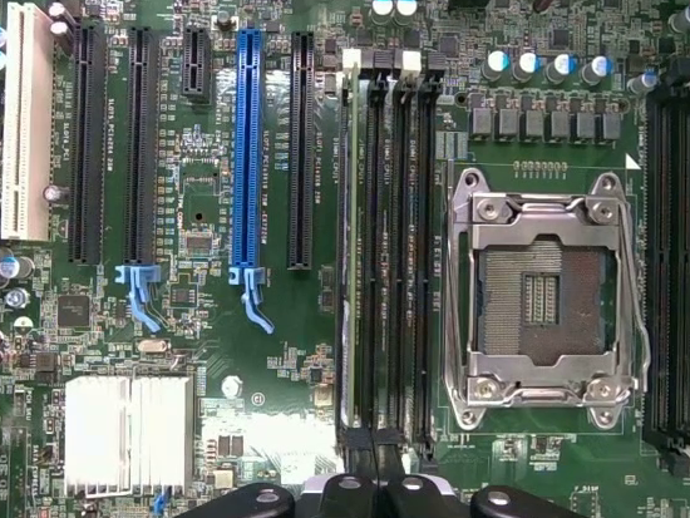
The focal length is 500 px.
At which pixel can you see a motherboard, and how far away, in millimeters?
[260,393], 192 millimeters

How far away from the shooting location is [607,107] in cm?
20.0

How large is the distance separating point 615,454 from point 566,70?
0.15 metres

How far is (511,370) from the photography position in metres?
0.19

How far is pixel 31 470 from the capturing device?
18.9cm

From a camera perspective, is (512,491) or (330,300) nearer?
(512,491)

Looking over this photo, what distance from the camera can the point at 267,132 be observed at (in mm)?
194

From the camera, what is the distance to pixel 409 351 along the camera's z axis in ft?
0.63

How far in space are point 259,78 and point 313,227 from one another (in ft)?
0.20

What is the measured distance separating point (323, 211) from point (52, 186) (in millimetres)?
100

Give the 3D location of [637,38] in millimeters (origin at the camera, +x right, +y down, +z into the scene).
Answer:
(120, -91, 201)

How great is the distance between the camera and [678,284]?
0.642ft

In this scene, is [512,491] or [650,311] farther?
[650,311]

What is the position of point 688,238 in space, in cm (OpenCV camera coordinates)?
(13.8, -0.8, 19.6)

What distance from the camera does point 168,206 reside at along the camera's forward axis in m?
0.19

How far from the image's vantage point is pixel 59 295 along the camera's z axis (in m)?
0.19

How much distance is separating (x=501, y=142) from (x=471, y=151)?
0.01 metres
